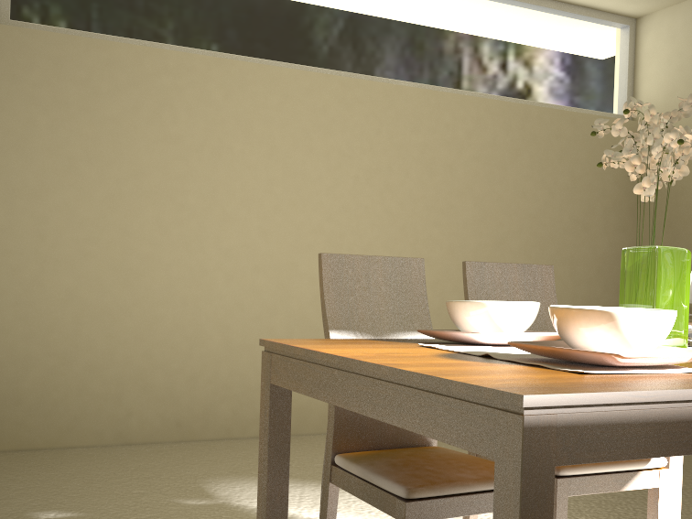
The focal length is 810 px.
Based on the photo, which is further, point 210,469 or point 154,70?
point 154,70

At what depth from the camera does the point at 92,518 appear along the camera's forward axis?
3.04 m

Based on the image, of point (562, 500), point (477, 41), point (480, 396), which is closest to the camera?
point (480, 396)

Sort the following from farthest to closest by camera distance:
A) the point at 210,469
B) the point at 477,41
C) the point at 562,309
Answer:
the point at 477,41 > the point at 210,469 > the point at 562,309

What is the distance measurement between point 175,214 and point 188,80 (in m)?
0.76

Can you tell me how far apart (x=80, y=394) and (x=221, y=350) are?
83cm

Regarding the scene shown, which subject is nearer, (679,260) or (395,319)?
(679,260)

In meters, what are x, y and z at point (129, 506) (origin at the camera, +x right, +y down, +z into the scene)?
(-0.88, 1.00, 3.22)

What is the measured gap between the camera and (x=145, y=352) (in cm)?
446

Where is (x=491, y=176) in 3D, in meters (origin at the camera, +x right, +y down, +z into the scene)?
(0.98, -0.56, 5.54)

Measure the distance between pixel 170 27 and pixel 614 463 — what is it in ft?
11.6

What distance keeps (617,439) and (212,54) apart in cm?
404

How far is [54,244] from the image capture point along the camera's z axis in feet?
13.9

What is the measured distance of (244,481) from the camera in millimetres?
3721

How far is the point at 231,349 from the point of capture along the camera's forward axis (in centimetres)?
469

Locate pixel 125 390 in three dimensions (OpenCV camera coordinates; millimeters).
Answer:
(-1214, 721, 4408)

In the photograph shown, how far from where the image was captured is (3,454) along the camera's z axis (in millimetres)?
4064

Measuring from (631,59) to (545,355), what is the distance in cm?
528

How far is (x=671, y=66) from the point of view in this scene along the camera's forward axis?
5959 millimetres

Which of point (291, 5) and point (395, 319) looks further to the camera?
point (291, 5)

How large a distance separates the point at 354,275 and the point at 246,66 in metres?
2.77

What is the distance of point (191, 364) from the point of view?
15.0ft

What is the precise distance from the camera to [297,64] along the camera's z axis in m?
5.02
